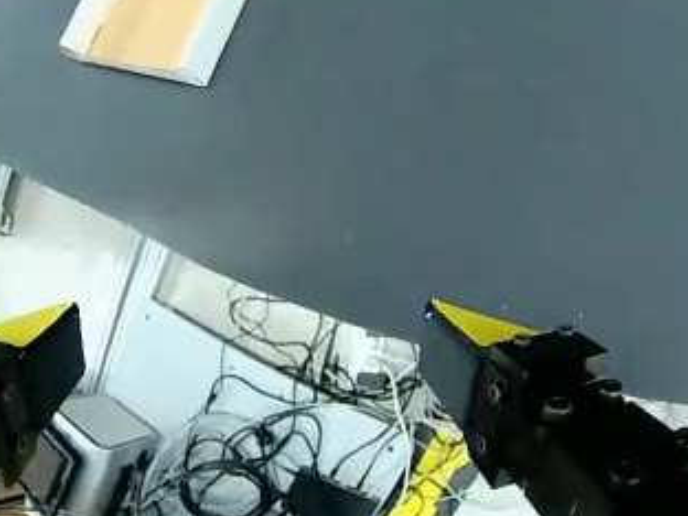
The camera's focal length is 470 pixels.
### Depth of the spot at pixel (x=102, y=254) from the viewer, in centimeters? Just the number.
131.6

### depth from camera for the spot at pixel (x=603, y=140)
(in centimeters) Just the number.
29.4

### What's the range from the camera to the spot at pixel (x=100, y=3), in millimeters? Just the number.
424

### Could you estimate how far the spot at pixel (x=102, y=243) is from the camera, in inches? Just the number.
51.9

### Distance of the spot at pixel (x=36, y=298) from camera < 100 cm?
no

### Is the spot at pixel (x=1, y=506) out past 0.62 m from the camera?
yes

